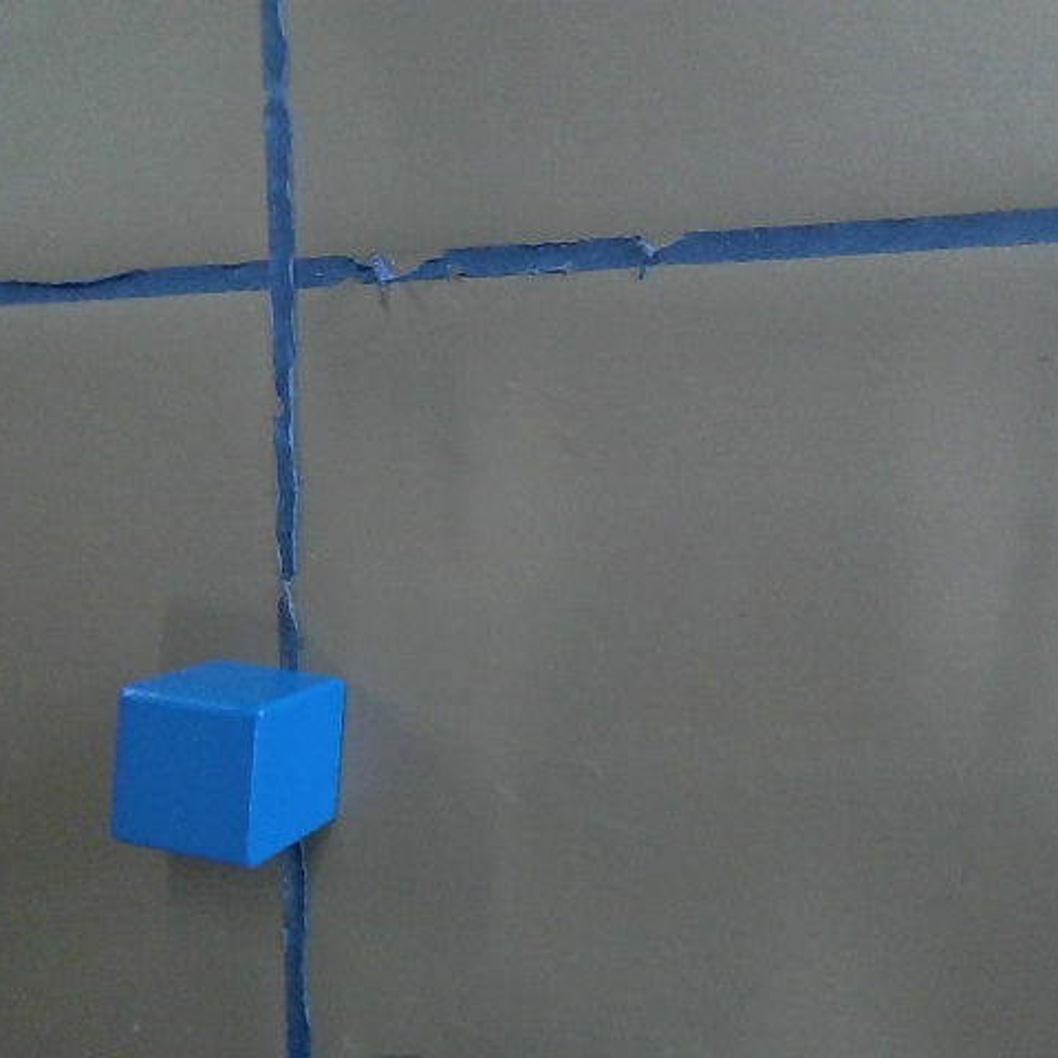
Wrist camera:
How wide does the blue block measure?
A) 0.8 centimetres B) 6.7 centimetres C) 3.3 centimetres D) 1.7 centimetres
B
